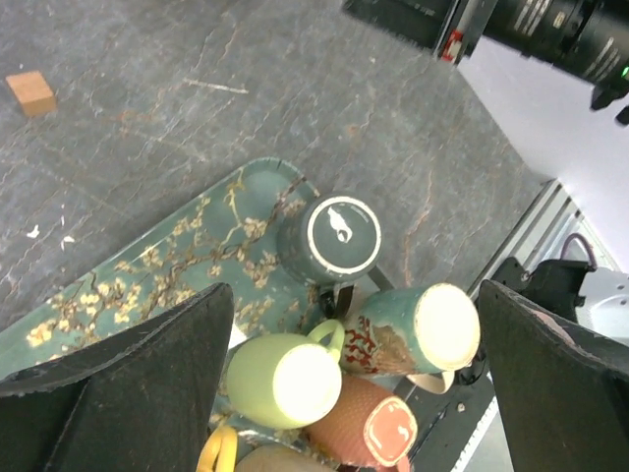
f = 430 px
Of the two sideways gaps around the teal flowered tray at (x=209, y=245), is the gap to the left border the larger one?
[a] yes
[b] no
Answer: b
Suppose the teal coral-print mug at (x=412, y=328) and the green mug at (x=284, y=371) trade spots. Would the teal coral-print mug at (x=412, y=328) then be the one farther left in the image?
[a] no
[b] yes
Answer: b
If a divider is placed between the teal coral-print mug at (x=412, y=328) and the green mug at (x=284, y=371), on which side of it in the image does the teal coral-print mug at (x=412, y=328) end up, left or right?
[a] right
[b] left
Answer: a
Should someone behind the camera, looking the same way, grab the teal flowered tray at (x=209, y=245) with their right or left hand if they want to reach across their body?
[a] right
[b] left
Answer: a
